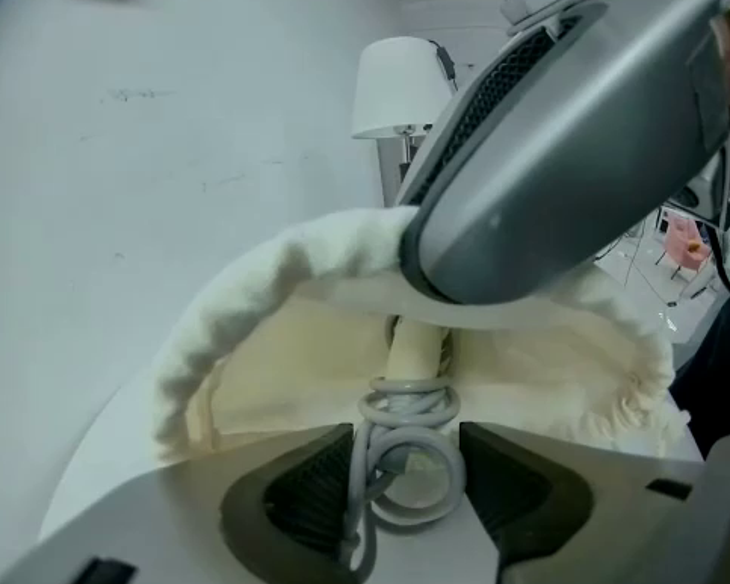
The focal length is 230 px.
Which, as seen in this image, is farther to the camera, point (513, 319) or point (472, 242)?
point (513, 319)

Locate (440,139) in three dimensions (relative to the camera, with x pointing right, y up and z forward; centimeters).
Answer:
(2.6, 5.8, 7.5)

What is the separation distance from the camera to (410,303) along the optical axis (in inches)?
2.52

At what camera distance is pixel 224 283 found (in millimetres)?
50

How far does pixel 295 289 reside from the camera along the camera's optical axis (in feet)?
0.185

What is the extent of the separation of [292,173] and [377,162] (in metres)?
0.576

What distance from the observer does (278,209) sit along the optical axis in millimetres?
464

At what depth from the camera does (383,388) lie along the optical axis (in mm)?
74

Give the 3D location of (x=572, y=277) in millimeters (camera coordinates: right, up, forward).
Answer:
(66, 6, 55)

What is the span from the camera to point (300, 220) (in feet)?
1.738

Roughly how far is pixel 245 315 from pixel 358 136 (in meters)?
0.460

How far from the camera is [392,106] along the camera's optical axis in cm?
31.8

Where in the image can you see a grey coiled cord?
(410, 450)

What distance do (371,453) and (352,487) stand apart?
0.014m

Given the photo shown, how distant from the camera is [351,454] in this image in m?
0.067

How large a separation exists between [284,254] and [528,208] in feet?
0.160

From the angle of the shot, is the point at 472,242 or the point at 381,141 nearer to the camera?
the point at 472,242

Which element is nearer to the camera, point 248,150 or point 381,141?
point 248,150
